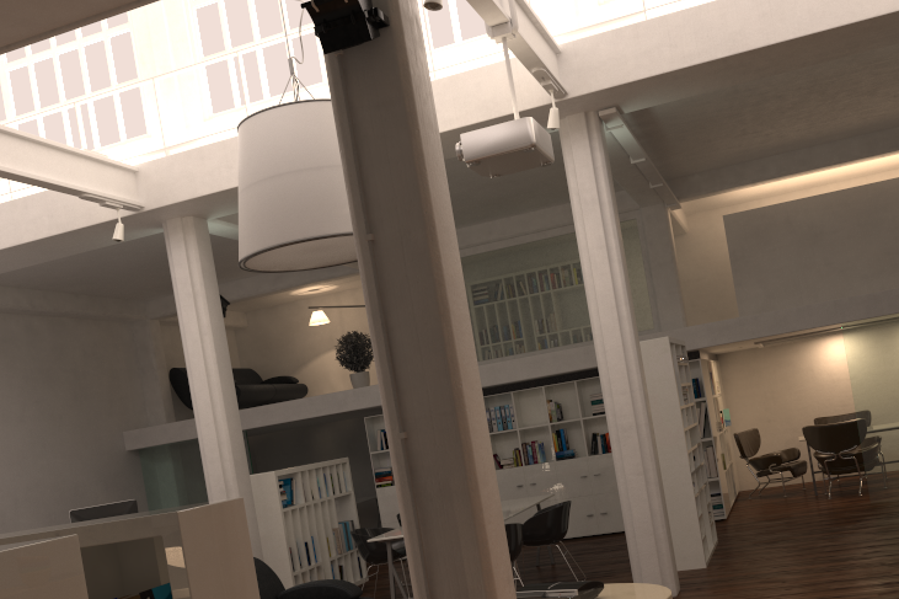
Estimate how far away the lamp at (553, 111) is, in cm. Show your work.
Opposite edges: (554, 91), (550, 131)
Real size ~ 36.9 cm
Size in pixels = sqrt((554 - 550)**2 + (131 - 91)**2) = 40 px
Focal length ~ 1090 px
Depth = focal length * real size / size in pixels = 1090 * 36.9 / 40 = 1005.5 cm
